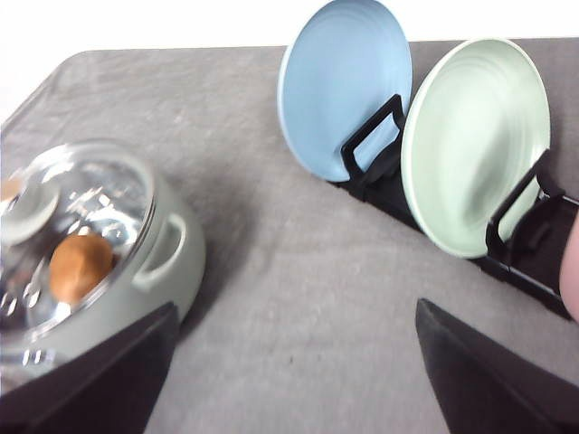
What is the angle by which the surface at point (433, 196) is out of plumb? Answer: 24°
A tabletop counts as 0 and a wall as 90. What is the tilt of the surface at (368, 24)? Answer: 90°
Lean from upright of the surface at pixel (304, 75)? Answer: 9°
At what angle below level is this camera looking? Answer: 51°
